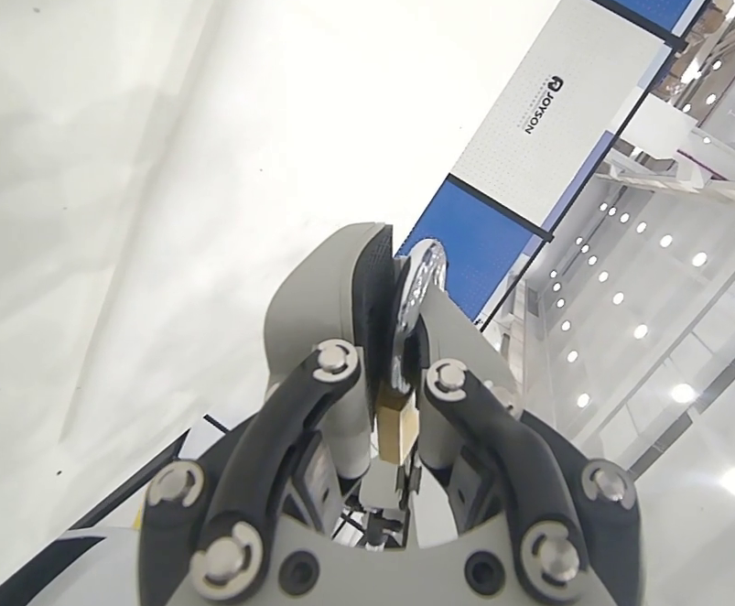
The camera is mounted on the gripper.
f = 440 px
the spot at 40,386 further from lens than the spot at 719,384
no

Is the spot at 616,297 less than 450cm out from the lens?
no

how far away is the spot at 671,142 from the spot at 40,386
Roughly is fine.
Best guess: 1127cm.

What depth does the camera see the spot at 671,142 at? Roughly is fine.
858cm from the camera.

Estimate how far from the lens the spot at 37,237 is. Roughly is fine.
Close to 12cm.

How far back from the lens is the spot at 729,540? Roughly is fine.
Around 626cm.

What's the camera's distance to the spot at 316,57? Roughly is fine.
16cm.

